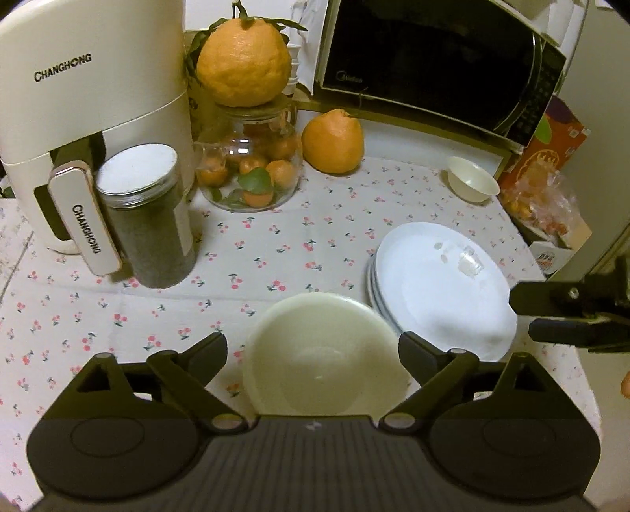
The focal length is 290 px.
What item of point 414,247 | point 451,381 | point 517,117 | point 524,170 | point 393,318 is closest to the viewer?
point 451,381

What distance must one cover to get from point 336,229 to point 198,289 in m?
0.174

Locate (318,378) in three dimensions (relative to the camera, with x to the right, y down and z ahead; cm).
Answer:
(0.5, 8.6, 21.7)

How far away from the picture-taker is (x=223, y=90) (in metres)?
0.227

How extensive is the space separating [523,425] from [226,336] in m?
0.227

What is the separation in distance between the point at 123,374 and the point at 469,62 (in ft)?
1.729

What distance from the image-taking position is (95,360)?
0.074 meters

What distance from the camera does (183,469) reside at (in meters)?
0.041

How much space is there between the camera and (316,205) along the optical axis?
1.200 feet

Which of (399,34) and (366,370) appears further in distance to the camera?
(399,34)

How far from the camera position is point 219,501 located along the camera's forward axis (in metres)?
0.035

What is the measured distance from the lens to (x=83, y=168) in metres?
0.148

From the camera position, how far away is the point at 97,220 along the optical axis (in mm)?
179

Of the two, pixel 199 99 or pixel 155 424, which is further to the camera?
pixel 199 99

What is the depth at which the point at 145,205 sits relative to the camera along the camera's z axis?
0.595 feet

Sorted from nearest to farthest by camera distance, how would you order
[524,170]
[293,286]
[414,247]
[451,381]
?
[451,381] → [293,286] → [414,247] → [524,170]

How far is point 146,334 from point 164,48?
0.834 feet

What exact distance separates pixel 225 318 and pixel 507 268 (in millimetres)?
395

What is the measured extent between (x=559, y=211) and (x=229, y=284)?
2.624 ft

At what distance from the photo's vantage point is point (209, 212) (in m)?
0.326

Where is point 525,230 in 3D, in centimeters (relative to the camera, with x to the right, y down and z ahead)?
(55.6, -9.5, 60.8)

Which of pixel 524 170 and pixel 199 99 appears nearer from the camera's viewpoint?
pixel 199 99

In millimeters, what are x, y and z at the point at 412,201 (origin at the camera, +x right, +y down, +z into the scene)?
(154, -102, 424)
